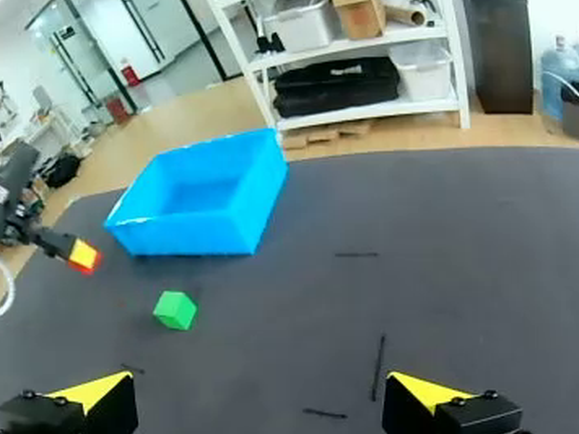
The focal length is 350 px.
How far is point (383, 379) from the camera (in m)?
0.252
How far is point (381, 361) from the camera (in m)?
0.263
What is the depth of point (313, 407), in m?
0.260
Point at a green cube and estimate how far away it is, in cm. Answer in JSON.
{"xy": [173, 308], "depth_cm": 35.6}
